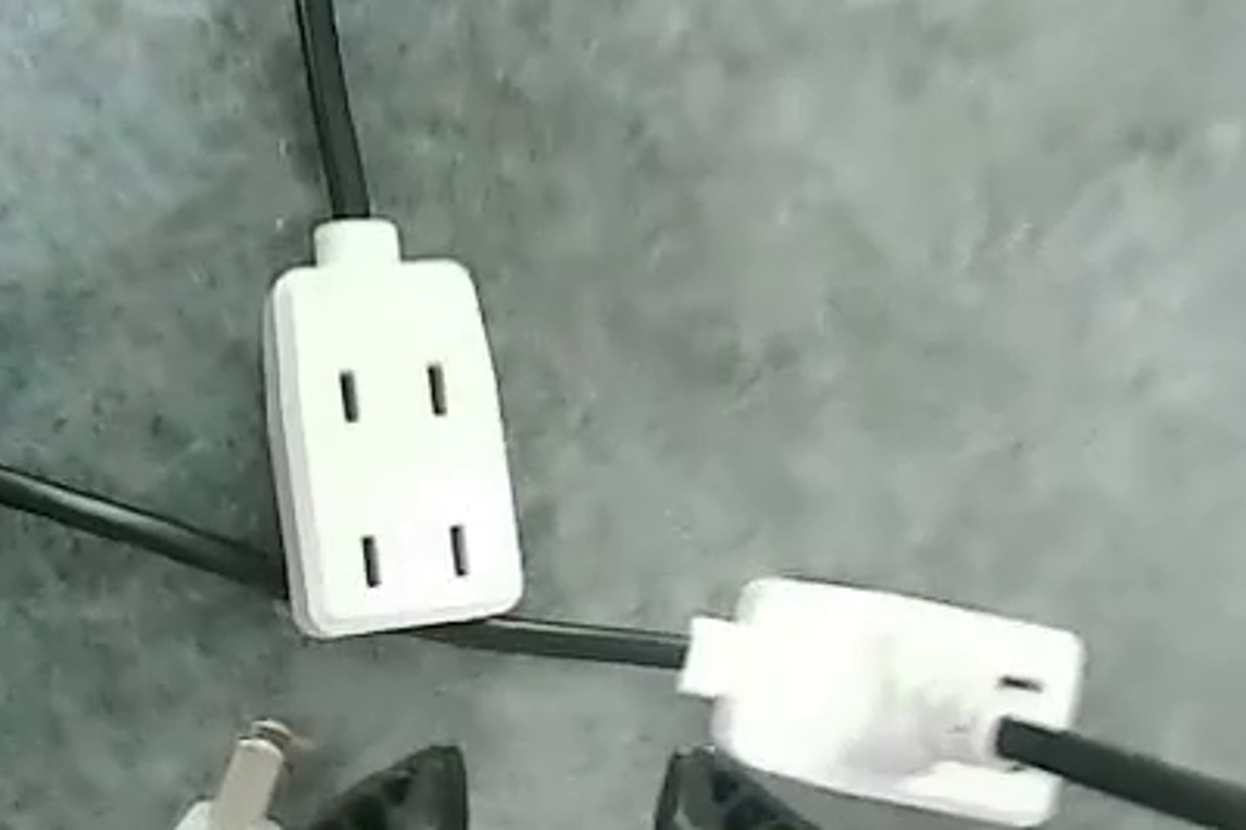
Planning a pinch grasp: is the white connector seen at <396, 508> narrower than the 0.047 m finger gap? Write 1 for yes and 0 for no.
1
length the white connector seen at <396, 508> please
About 0.057 m, I think.
